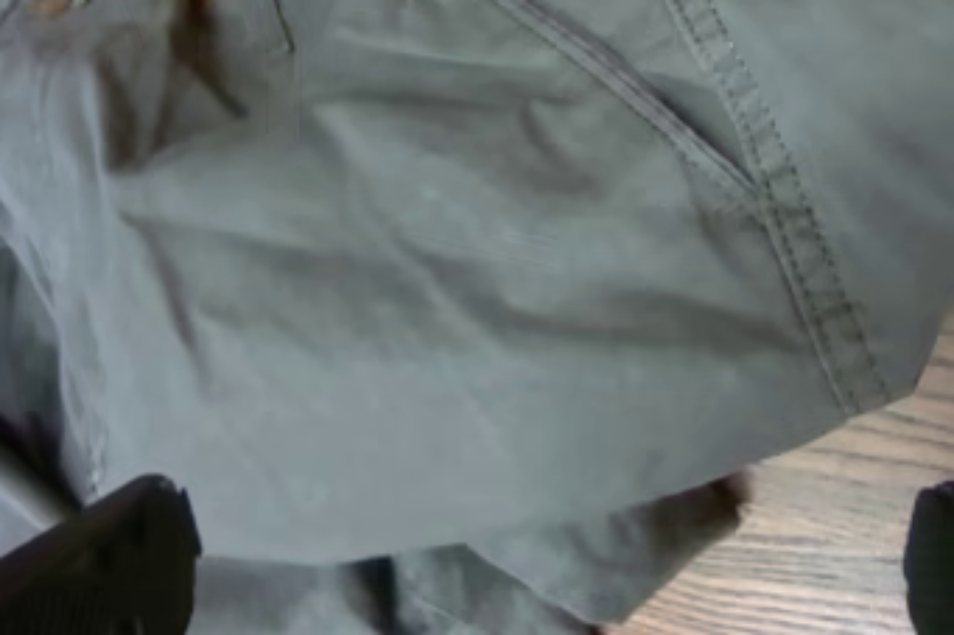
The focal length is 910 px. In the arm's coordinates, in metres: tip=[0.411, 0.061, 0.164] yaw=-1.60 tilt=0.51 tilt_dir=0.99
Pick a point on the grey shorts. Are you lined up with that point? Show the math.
Grey shorts: pixel (449, 236)
Spot straight below the gripper: (806, 243)
Error right in the image ≈ -0.088 m
Error up in the image ≈ -0.001 m
Image right, in the arm's axes = (cos(yaw), sin(yaw)) = (cos(-1.60), sin(-1.60)) = (-0.029, -1.000)
Image up, in the arm's axes = (-sin(yaw), cos(yaw)) = (1.000, -0.029)
Move = error right × image right + error up × image up = -0.088 × (-0.029, -1.000) + (-0.001) × (1.000, -0.029) = (0.002, 0.088) m
Target = tip + move = (0.411, 0.061) + (0.002, 0.088) = (0.413, 0.149) m
Length of the move = √(0.002² + 0.088²) = 0.088 m
Lined up (within 0.02 m)? 0.088 ≥ 0.02, so no
